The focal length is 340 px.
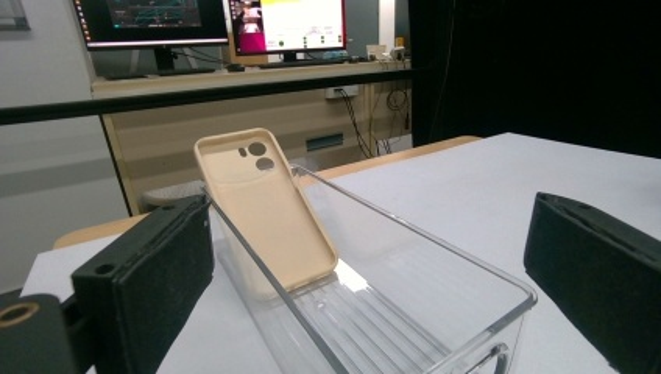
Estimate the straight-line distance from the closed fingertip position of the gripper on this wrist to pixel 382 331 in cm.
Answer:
15.1

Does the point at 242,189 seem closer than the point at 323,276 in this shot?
No

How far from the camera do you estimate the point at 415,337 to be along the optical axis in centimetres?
22.6

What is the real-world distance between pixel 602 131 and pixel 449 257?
136.4cm

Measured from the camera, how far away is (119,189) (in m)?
1.28

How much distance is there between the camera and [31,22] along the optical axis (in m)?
1.03

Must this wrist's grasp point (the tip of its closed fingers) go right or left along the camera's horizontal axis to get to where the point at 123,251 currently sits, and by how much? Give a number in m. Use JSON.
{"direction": "left", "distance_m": 0.049}

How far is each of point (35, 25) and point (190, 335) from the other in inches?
50.57

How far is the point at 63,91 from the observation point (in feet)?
3.65

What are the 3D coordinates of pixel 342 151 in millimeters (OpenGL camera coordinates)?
(56, 187, -1827)

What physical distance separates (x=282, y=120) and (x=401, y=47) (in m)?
0.81

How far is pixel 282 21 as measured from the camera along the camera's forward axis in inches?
69.86

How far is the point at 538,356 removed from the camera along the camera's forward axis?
210mm

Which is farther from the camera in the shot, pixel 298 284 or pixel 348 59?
pixel 348 59

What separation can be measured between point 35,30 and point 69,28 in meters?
0.09

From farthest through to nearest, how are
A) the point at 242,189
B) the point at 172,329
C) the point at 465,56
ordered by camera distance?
the point at 465,56
the point at 242,189
the point at 172,329

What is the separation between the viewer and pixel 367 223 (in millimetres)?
261

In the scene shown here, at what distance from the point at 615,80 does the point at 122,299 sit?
4.928ft

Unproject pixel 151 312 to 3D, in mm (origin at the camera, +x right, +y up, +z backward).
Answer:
(-35, -25, -66)

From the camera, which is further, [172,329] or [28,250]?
[28,250]

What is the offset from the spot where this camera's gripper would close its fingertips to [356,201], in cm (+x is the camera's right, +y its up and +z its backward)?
(1.0, -0.4, -15.2)

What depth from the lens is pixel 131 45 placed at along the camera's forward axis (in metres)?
1.52

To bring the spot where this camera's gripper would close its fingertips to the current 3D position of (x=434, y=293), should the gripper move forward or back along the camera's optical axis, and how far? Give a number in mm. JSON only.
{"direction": "forward", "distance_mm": 103}

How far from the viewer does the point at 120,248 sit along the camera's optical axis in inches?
2.58

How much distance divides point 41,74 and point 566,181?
1.44 meters

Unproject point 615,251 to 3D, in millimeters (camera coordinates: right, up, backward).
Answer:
(55, -13, -65)

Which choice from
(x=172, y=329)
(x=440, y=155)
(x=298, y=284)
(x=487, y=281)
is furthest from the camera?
(x=440, y=155)
